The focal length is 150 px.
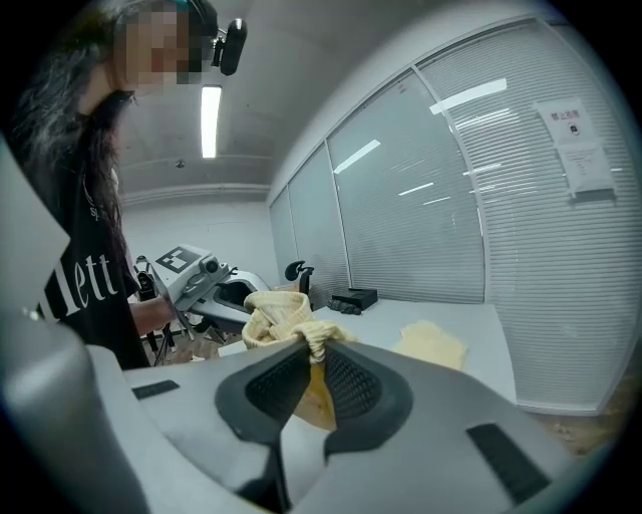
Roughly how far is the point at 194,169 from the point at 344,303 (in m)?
3.691

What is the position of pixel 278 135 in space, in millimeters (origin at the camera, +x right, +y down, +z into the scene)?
(-794, -2265, 2249)

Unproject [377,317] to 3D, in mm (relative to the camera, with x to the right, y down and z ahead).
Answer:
(291, 305, 740)

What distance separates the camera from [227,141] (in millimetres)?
2142

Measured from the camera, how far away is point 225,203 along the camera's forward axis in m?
2.703

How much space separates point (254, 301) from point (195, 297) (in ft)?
0.315

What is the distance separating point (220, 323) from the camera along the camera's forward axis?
148 mm

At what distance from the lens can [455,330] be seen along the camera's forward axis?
0.434 metres

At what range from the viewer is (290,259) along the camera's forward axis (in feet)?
8.145

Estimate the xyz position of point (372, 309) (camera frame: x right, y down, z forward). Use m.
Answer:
(0.301, 0.298, 0.853)

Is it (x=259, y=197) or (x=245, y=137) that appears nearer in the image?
(x=245, y=137)

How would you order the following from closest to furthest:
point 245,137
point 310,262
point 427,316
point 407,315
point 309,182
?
1. point 427,316
2. point 407,315
3. point 309,182
4. point 310,262
5. point 245,137

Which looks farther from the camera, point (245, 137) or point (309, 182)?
point (245, 137)

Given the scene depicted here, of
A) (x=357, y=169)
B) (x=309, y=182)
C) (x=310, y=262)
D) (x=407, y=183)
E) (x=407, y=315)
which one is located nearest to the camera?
(x=407, y=315)

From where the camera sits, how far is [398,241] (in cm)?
97.7

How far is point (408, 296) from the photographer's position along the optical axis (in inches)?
37.93

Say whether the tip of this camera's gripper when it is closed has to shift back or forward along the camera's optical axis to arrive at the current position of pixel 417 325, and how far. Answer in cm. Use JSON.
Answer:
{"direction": "forward", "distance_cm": 44.8}

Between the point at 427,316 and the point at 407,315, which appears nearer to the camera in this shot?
the point at 427,316

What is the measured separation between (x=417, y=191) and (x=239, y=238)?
2.996 metres

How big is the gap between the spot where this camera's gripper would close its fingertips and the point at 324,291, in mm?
1741

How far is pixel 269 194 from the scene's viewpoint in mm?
2895

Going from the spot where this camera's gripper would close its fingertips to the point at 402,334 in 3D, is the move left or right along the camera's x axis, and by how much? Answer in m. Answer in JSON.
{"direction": "right", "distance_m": 0.330}

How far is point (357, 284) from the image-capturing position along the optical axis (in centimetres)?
135.5

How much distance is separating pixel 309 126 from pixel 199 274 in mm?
2153

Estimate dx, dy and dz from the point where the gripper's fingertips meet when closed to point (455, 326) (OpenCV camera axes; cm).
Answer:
(53.9, 21.4, 35.1)

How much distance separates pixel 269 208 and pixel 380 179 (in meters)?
2.604

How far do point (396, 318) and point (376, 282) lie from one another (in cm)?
51.9
